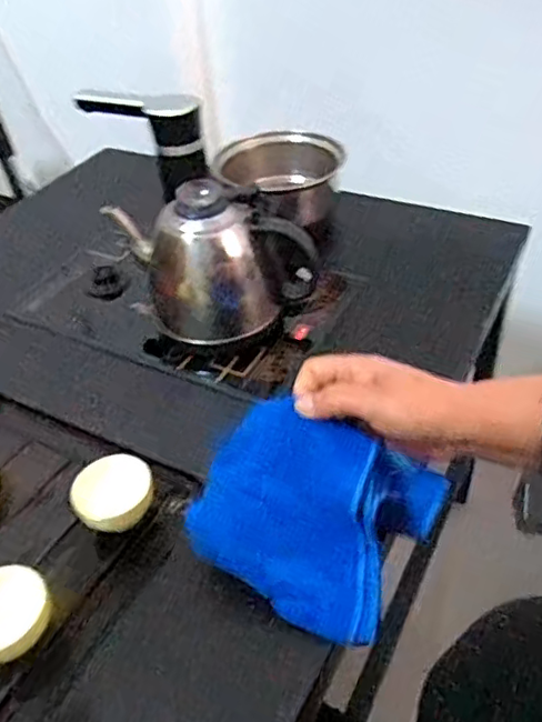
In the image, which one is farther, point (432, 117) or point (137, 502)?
point (432, 117)

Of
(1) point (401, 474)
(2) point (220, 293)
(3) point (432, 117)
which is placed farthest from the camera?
(3) point (432, 117)

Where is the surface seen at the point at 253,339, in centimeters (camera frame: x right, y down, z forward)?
(-1.8, -2.2, 65.8)

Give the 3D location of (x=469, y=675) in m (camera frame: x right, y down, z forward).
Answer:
(0.135, 0.214, 0.443)

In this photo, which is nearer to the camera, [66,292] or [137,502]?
[137,502]

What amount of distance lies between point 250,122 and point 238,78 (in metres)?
0.096

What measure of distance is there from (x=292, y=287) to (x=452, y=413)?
0.980 ft

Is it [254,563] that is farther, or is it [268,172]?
[268,172]

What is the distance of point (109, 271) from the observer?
2.570 feet

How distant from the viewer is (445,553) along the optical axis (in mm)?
750

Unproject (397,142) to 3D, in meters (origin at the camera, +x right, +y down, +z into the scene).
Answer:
(0.155, -0.269, 0.788)

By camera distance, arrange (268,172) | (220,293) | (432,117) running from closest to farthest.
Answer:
(220,293), (432,117), (268,172)

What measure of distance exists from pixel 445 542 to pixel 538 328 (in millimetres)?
439

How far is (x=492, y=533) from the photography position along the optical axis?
73.4cm

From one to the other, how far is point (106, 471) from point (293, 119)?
76.4 cm

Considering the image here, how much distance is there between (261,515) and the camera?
1.468 feet

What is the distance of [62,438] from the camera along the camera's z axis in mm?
594

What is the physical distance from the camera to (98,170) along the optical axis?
1.007m

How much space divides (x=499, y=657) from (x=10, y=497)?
397 mm

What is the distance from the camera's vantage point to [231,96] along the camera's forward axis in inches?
43.80

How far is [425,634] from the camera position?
75.1 cm

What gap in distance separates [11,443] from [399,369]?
374mm

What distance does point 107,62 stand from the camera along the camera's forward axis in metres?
1.196
